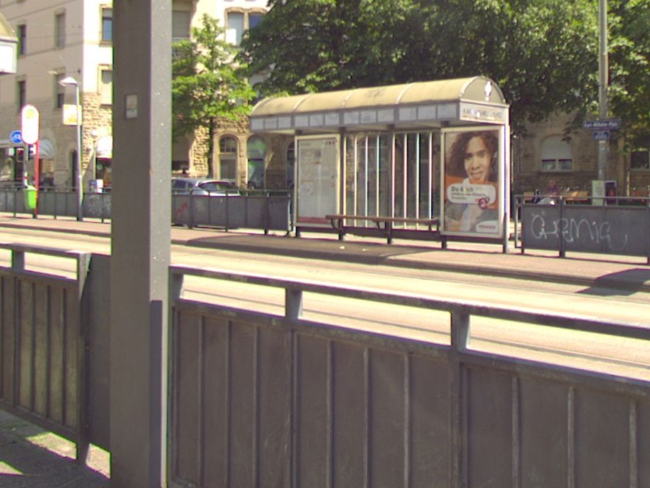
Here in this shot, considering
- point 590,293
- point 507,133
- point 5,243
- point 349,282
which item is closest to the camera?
point 5,243

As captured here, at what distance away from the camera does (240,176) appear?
45757 millimetres

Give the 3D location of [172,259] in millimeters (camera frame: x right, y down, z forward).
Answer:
(-2755, 259, 14717)

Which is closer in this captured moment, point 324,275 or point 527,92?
point 324,275

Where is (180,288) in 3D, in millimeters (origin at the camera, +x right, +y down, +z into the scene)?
(-1901, 561, 10802)

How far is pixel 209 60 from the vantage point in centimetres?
4517

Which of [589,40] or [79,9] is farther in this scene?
[79,9]

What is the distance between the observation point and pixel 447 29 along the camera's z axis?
76.2 ft

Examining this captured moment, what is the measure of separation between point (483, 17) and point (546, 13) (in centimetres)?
234

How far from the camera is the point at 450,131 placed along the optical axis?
13.8 metres

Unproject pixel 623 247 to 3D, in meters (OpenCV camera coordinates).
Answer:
(4.51, 0.06, 11.85)

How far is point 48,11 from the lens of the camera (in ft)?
153

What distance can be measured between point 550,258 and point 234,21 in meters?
36.2

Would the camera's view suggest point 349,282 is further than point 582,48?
No

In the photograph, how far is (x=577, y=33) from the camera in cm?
2258

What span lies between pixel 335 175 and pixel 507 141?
3.98m

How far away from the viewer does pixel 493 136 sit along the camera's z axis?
522 inches

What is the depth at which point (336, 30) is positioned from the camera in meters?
30.4

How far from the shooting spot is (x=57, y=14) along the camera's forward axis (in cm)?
4575

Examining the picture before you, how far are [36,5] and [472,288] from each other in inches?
1746

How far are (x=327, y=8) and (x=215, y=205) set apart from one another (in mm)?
14316

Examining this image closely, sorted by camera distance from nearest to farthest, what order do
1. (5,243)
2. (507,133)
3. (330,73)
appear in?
(5,243)
(507,133)
(330,73)

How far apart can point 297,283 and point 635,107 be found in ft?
65.2
